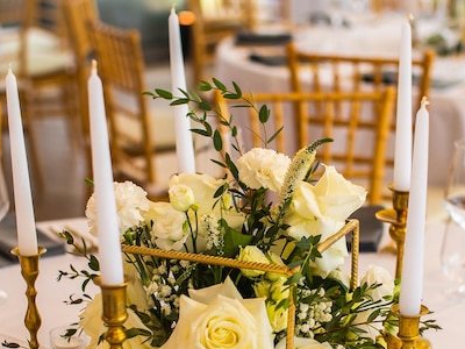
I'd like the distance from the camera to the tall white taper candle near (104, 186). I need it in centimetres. ~143.8 cm
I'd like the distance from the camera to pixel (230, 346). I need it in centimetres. ~153.5 cm
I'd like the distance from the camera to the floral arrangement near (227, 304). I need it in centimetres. ~154.0 cm
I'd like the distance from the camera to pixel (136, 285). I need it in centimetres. ~162.6 cm
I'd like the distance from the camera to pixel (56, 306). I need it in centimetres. ~202.7 cm
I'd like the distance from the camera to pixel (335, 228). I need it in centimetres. ~159.6 cm
